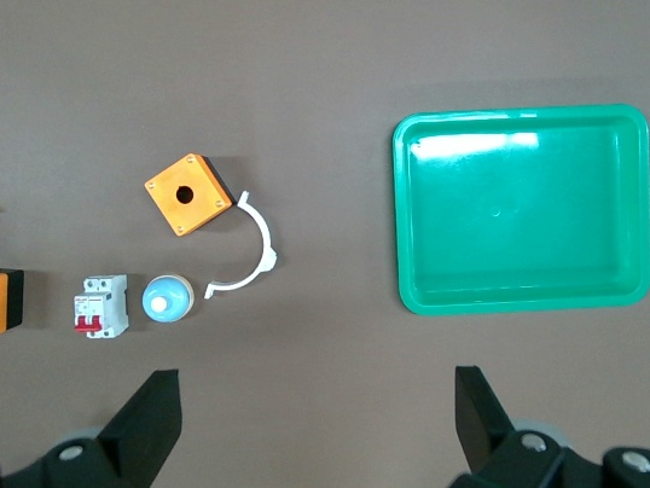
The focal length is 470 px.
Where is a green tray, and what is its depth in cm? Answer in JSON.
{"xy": [523, 208], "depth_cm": 63.3}
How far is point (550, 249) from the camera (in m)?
0.64
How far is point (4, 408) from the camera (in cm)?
64.7
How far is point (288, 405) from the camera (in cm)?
64.6
